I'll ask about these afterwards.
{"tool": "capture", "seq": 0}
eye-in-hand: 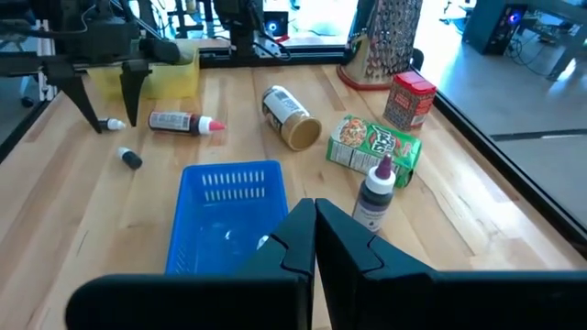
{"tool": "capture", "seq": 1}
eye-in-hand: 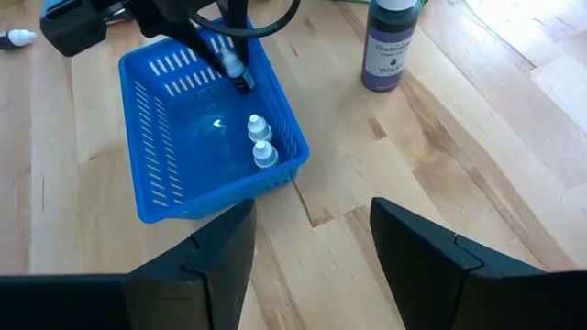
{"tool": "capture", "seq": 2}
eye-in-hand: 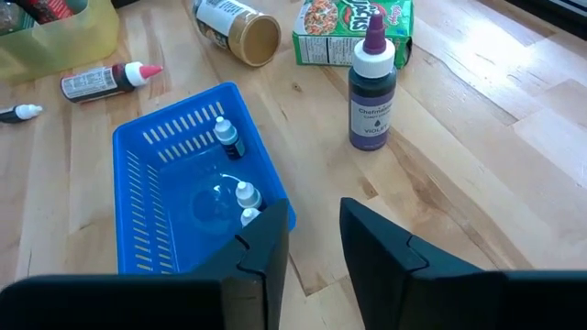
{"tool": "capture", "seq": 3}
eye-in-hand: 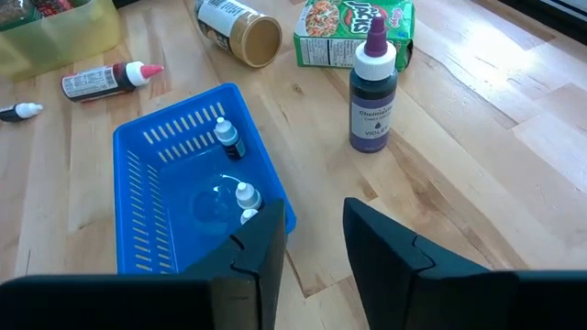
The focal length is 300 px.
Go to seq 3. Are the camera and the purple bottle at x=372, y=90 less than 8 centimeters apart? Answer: No.
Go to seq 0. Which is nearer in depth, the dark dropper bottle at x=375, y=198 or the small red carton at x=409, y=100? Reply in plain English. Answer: The dark dropper bottle at x=375, y=198 and the small red carton at x=409, y=100 differ in depth, and the closer of them is the dark dropper bottle.
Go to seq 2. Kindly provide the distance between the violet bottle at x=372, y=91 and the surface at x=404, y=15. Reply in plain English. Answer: In the real scene, the violet bottle at x=372, y=91 and the surface at x=404, y=15 are separated by 15.2 centimeters, point to point.
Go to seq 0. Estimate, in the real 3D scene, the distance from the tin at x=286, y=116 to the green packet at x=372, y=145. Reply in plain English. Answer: The vector from the tin at x=286, y=116 to the green packet at x=372, y=145 has a length of 13.2 centimeters.
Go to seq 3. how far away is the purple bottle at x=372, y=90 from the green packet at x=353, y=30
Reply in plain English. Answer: The actual distance between the green packet at x=353, y=30 and the purple bottle at x=372, y=90 is close to 13.2 centimeters.
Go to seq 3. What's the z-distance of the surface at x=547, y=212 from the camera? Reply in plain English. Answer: The camera sees the surface at x=547, y=212 at a depth of 21.5 centimeters.
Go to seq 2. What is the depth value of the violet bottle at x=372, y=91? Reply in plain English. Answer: The violet bottle at x=372, y=91 appears at a camera distance of 21.2 centimeters.
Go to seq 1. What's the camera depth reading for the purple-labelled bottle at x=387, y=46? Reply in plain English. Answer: The z-distance from the camera to the purple-labelled bottle at x=387, y=46 is 21.7 centimeters.
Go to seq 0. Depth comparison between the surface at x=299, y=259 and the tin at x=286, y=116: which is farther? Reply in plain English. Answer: As for the surface at x=299, y=259 and the tin at x=286, y=116, the farther away is the tin at x=286, y=116.
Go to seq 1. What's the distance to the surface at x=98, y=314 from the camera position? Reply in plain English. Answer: The distance between the camera and the surface at x=98, y=314 comes out to 3.6 centimeters.
